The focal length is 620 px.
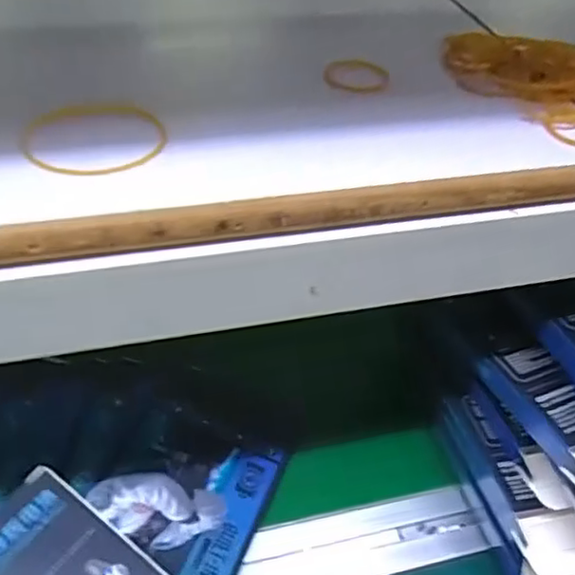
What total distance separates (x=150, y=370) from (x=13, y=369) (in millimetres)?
87

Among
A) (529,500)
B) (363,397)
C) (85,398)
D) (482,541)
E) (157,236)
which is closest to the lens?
(157,236)

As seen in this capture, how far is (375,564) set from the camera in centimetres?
35.1

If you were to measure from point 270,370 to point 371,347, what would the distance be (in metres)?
0.079

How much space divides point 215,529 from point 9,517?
153 millimetres

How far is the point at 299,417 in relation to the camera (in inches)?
18.74

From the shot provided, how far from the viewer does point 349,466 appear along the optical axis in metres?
0.468

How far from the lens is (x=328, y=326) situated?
0.482 metres

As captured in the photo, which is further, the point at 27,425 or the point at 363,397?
the point at 363,397

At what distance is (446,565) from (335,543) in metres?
0.063

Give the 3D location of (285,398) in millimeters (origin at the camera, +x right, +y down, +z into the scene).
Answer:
(-2, 86, 478)

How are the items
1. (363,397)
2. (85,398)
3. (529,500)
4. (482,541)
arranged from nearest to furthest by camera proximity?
(529,500)
(482,541)
(85,398)
(363,397)

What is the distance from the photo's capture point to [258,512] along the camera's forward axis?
14.23 inches

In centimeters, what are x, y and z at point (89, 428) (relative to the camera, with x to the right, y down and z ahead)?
(-11.9, 8.5, 37.7)

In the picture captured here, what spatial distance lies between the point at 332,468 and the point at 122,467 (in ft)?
0.555

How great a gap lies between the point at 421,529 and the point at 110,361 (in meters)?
0.226

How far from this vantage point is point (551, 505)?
310 mm

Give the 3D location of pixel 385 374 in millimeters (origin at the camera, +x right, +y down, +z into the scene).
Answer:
(75, 66, 472)

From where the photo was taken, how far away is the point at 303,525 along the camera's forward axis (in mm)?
364

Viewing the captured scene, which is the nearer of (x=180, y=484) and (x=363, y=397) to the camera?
(x=180, y=484)

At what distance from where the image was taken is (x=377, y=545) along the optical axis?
36.1 cm

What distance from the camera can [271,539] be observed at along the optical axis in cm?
35.8

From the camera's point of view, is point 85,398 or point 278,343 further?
point 278,343
